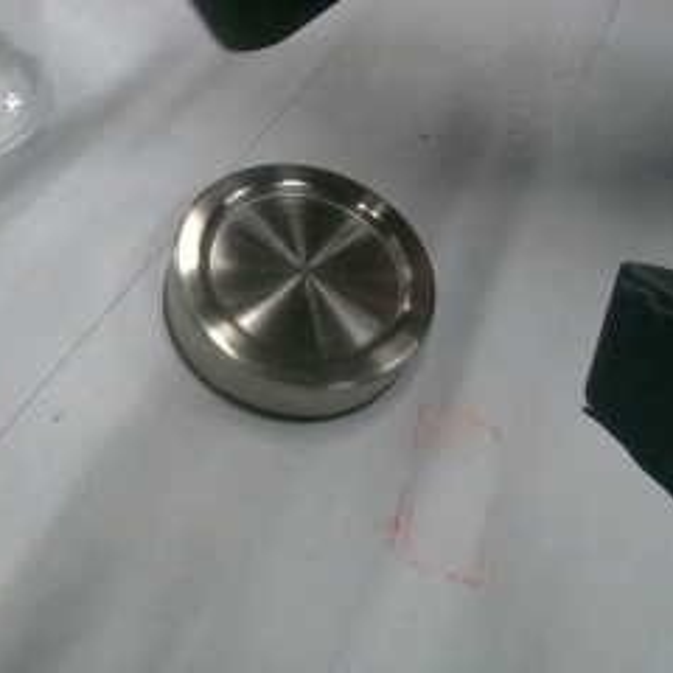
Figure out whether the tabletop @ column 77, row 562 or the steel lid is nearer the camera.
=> The closer one is the tabletop.
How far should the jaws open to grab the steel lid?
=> It's about 68 mm across.
